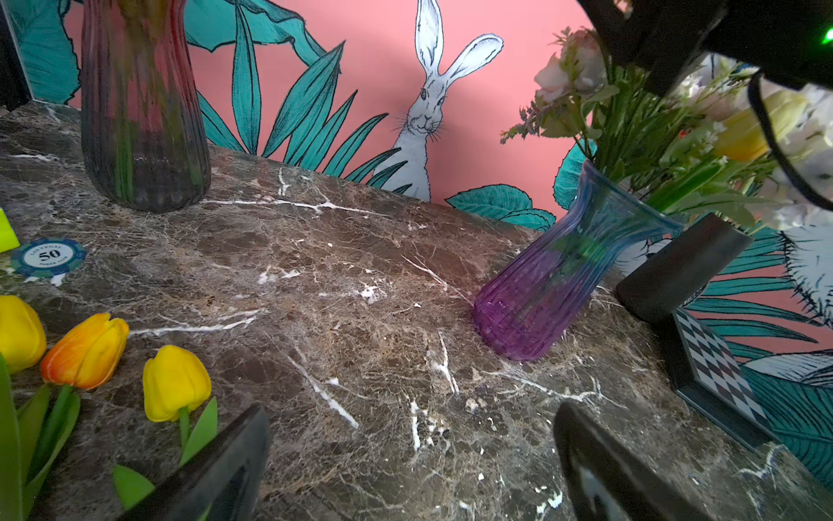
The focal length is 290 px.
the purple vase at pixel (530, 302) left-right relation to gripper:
right
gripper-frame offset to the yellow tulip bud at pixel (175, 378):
left: 0.152 meters, down: 0.066 meters and forward: 0.072 meters
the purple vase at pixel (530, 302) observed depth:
0.326 meters
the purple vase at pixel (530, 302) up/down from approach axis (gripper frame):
down: 0.106 meters
